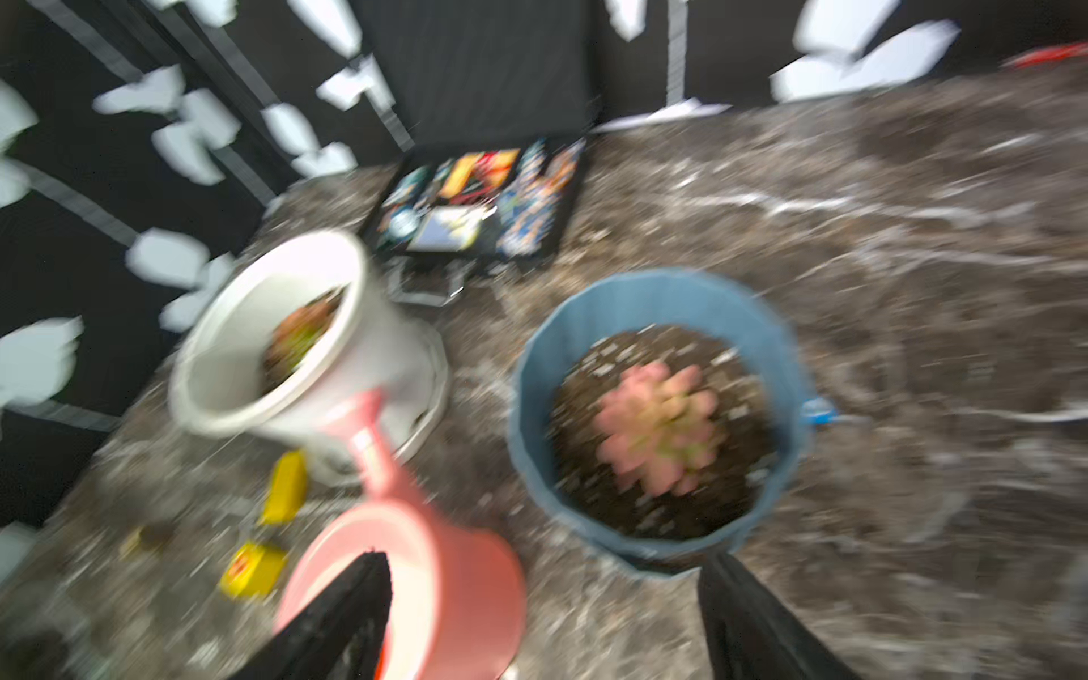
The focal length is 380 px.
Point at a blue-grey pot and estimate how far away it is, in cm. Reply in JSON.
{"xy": [697, 301], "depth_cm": 21.6}
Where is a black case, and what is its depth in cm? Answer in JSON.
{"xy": [485, 64], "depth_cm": 46.2}
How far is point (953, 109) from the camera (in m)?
0.345
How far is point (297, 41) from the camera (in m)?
0.551
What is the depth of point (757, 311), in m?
0.185
